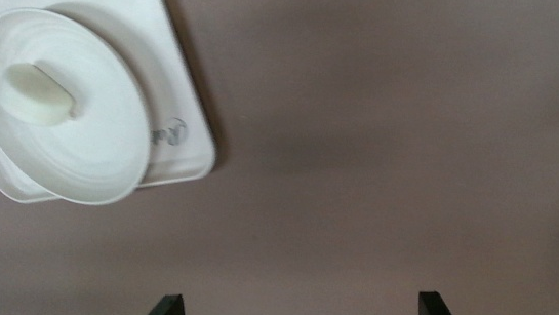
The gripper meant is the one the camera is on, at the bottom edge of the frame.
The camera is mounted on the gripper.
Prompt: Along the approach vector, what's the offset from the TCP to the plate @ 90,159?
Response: 10.8 inches

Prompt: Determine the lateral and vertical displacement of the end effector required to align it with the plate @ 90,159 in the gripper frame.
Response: left: 9.7 inches; up: 0.9 inches

